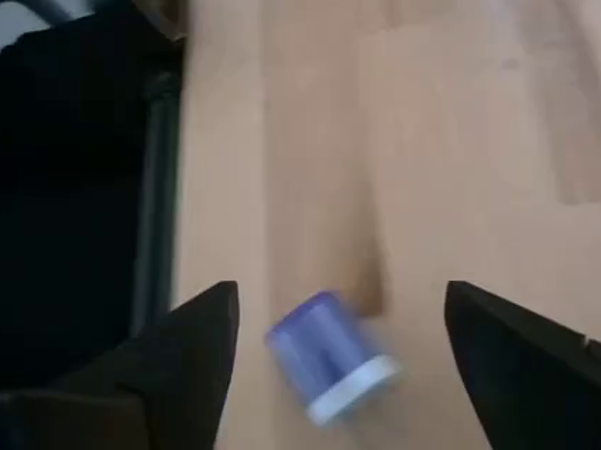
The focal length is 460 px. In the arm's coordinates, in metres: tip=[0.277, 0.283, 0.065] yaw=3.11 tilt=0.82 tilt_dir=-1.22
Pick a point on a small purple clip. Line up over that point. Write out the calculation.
Small purple clip: at (328, 356)
Going straight down, the gripper lands at: (399, 337)
Gap right in the picture ≈ -0.019 m
Gap up in the picture ≈ -0.010 m
Picture right, in the arm's axes = (cos(yaw), sin(yaw)) = (cos(3.11), sin(3.11)) = (-1.000, 0.032)
Picture up, in the arm's axes = (-sin(yaw), cos(yaw)) = (-0.032, -1.000)
Move = gap right × picture right + gap up × picture up = -0.019 × (-1.000, 0.032) + (-0.010) × (-0.032, -1.000) = (0.019, 0.009) m
Goal = tip + move = (0.277, 0.283) + (0.019, 0.009) = (0.296, 0.292) m
Distance to move = √(0.019² + 0.009²) = 0.021 m
Lined up before moving (within 0.02 m)? 0.021 ≥ 0.02, so no
